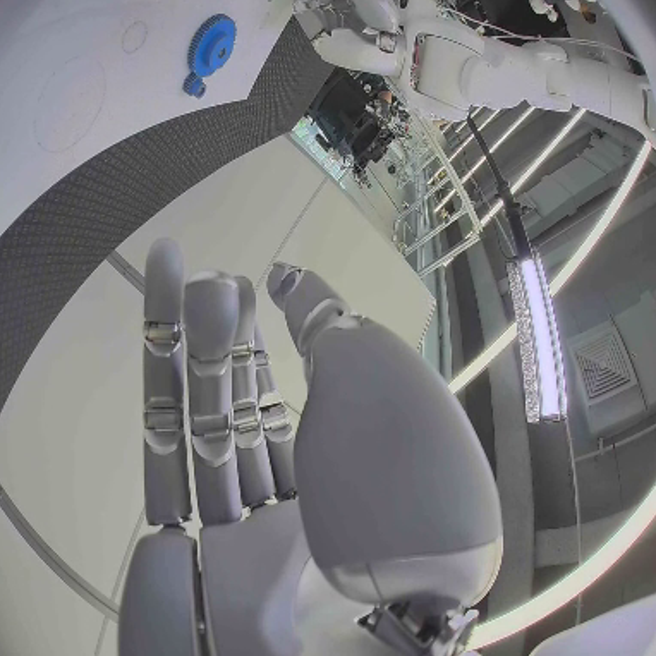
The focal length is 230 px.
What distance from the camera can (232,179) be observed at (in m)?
1.093

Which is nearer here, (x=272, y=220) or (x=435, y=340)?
(x=272, y=220)

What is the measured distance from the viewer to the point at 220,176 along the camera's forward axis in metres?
1.069

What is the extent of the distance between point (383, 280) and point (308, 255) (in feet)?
1.432

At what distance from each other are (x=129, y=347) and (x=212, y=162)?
30.68 inches

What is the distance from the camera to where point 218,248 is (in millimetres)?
1042

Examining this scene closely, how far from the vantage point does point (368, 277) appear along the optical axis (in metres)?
1.252

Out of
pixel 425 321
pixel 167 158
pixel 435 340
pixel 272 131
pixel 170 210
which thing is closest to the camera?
pixel 167 158

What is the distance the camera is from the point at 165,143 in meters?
0.215

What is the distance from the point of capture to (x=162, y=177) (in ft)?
0.835

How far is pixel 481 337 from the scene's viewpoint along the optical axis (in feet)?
7.021

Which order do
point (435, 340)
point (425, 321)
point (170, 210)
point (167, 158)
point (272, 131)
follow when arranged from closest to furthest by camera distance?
1. point (167, 158)
2. point (272, 131)
3. point (170, 210)
4. point (425, 321)
5. point (435, 340)

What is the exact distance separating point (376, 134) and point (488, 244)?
6.129 ft

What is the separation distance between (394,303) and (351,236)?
38.5 centimetres

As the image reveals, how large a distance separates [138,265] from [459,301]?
2.942 metres

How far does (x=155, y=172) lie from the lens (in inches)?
9.15

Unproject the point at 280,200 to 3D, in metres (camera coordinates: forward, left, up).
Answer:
(1.180, 0.252, 0.564)

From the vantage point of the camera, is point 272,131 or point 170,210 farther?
point 170,210

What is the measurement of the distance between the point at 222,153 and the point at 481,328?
8.512 ft

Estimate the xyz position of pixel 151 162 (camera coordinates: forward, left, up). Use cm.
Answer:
(21.2, 21.6, 17.4)

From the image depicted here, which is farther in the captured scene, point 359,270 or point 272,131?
point 359,270

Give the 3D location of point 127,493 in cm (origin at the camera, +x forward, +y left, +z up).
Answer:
(60.6, 81.0, -51.3)

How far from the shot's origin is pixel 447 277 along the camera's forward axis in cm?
269.9
